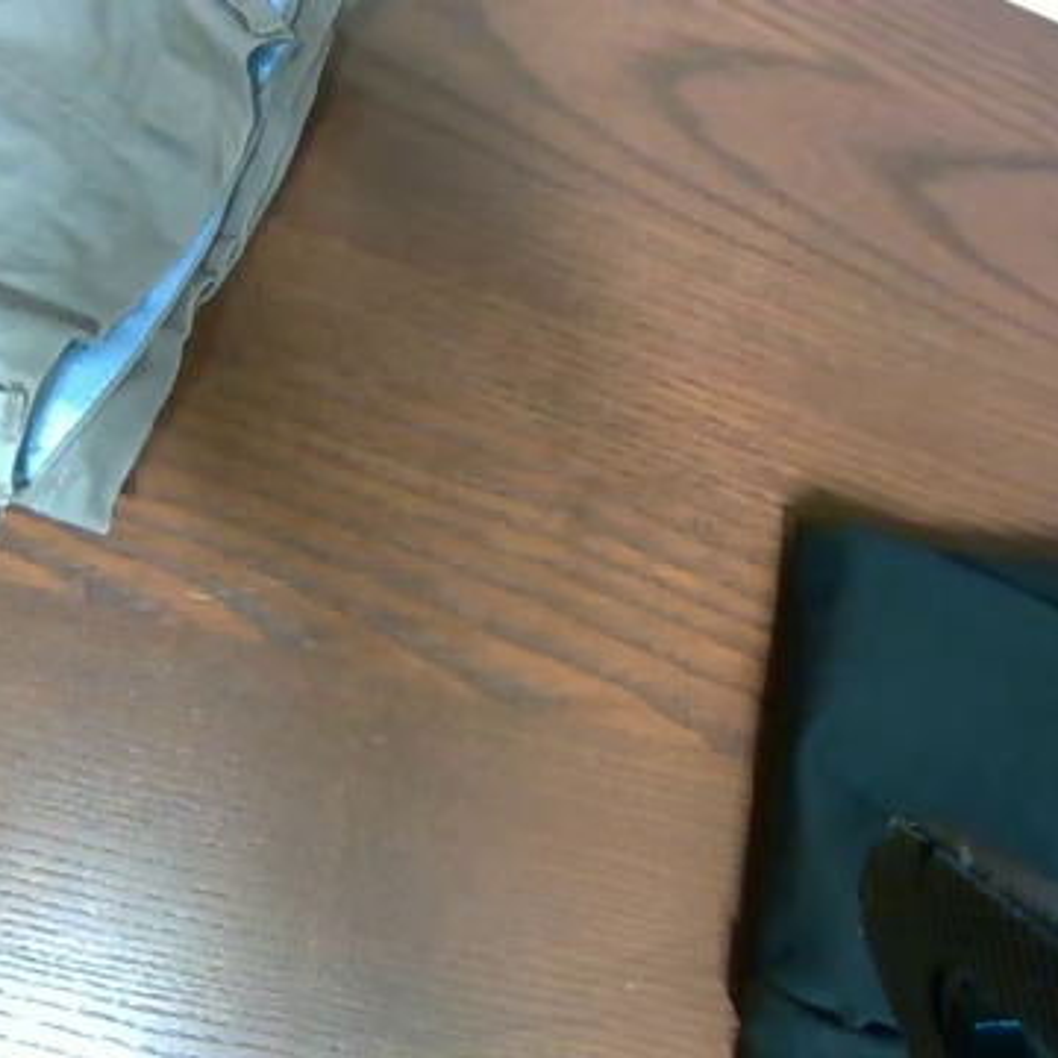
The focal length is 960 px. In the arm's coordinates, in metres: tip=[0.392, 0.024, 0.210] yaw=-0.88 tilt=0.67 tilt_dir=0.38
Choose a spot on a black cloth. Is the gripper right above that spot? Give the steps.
Black cloth: at (1015, 706)
Going straight down, the gripper lands at: (254, 747)
Gap right in the picture ≈ 0.262 m
Gap up in the picture ≈ 0.016 m
Picture right, in the arm's axes = (cos(yaw), sin(yaw)) = (cos(-0.88), sin(-0.88)) = (0.637, -0.771)
Picture up, in the arm's axes = (-sin(yaw), cos(yaw)) = (0.771, 0.637)
Move = gap right × picture right + gap up × picture up = 0.262 × (0.637, -0.771) + 0.016 × (0.771, 0.637) = (0.179, -0.192) m
New position = tip + move = (0.392, 0.024) + (0.179, -0.192) = (0.571, -0.168) m
Distance to move = √(0.179² + (-0.192)²) = 0.262 m
Lined up (within 0.02 m)? 0.262 ≥ 0.02, so no
